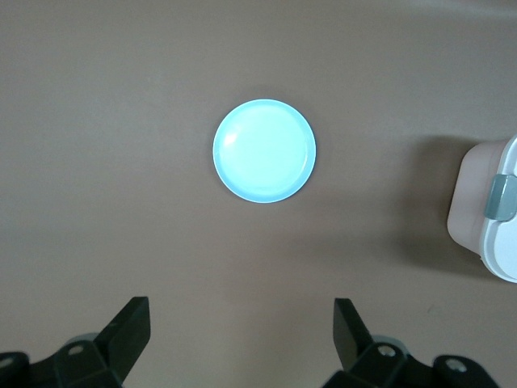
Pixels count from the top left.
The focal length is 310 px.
In this photo, the way the box at (489, 214) must go, left or right, to reach the light-blue plate at (264, 152) is left.
the on-screen vertical direction for getting the light-blue plate at (264, 152) to the box at (489, 214) is down
